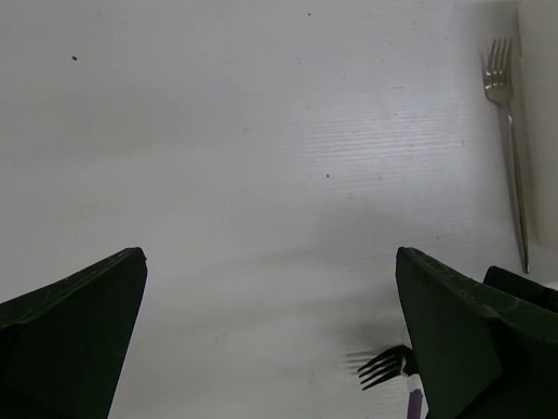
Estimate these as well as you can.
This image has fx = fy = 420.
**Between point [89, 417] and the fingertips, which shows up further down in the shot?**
point [89, 417]

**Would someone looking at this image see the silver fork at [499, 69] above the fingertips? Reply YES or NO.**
YES

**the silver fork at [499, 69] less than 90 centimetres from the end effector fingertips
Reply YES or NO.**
YES

